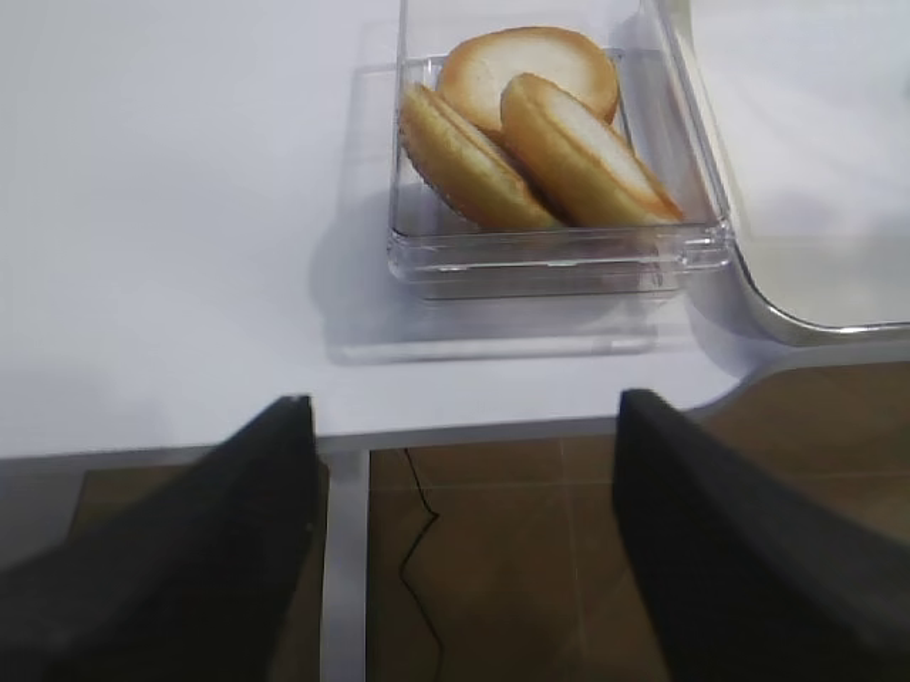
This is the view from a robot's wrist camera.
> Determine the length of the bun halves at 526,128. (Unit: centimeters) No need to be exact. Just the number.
8
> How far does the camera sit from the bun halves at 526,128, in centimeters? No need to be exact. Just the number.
29
